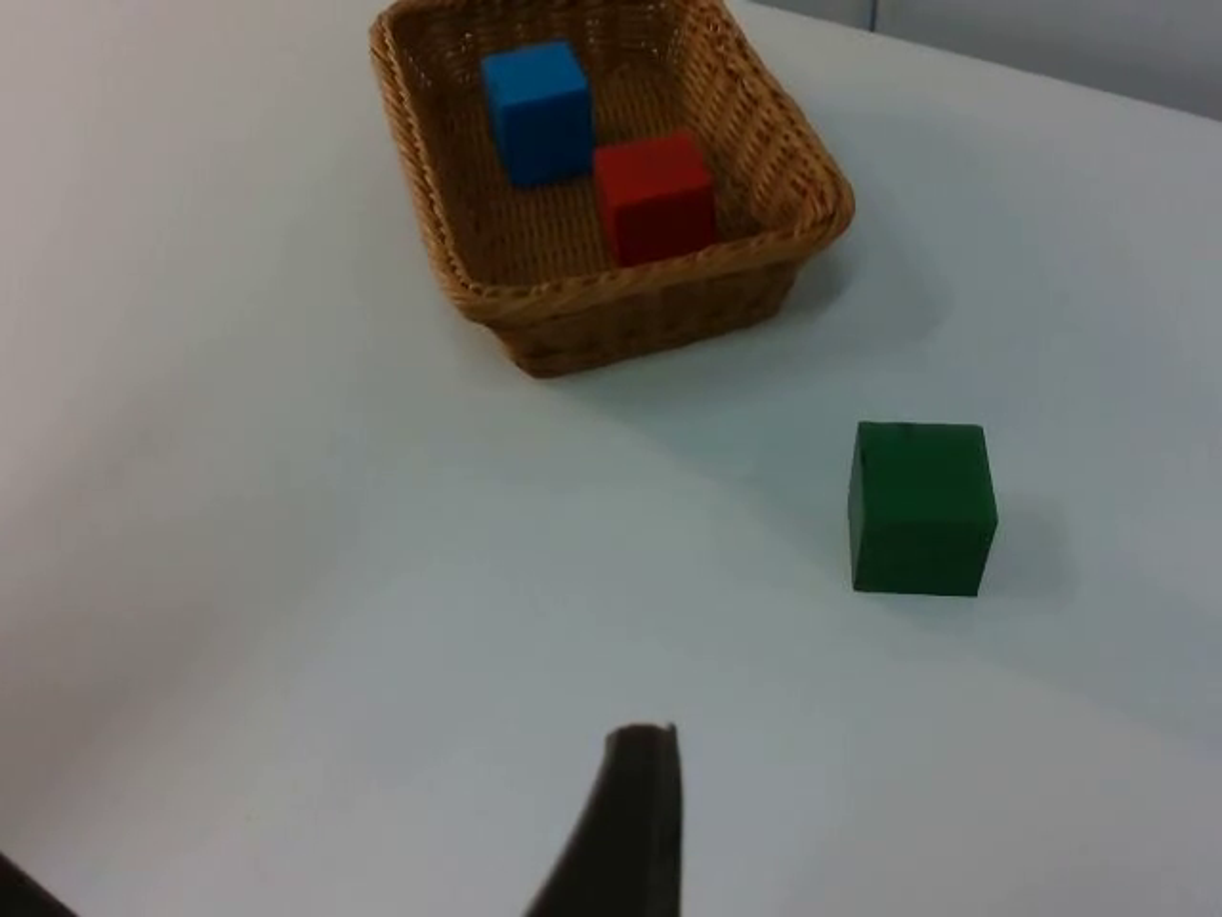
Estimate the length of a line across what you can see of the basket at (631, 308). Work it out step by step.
Physical size: about 19.7 cm
Opposite edges: (416, 210), (791, 98)
Size in the image = sqrt((791 - 416)^2 + (210 - 98)^2) = 391 px
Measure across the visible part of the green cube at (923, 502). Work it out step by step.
Physical size: about 6.7 cm
Opposite edges: (921, 592), (926, 424)
Size in the image = sqrt((926 - 921)^2 + (592 - 424)^2) = 168 px
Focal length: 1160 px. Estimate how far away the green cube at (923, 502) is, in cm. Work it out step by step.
Depth = focal length * physical size / size in the image = 1160 * 6.7 / 168 = 46.3 cm
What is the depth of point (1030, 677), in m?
0.44
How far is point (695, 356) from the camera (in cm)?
56.4
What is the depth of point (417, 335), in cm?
58.5
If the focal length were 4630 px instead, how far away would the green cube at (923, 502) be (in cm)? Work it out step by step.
Depth = focal length * physical size / size in the image = 4630 * 6.7 / 168 = 184.6 cm
